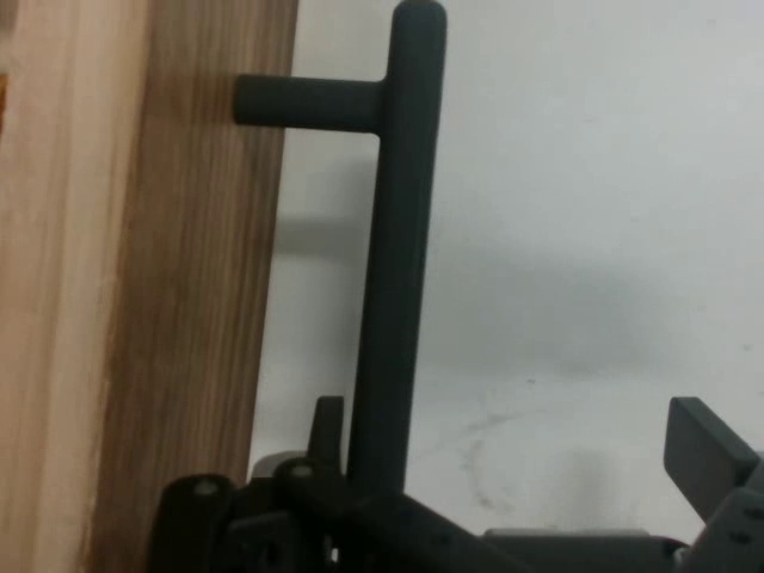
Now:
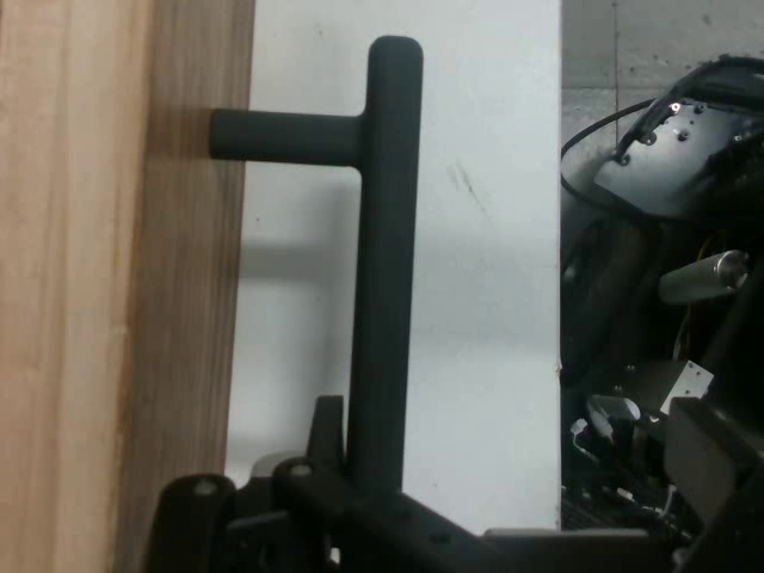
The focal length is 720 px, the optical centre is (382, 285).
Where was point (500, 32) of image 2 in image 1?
out of view
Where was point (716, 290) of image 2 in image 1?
out of view
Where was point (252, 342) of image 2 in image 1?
[626, 347]
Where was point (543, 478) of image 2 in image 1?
out of view
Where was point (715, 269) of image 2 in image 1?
out of view
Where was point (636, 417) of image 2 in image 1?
out of view
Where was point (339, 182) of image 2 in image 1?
[724, 178]
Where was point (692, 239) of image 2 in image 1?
out of view
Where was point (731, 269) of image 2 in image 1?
out of view
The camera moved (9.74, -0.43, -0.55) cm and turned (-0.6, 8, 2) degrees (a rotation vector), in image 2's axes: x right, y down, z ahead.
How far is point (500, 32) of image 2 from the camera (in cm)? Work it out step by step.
In image 1: out of view, so can't triangulate
Depth by eye ≈ 27.8 cm
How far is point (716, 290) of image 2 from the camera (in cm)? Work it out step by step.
In image 1: out of view, so can't triangulate
Depth by eye ≈ 59.9 cm
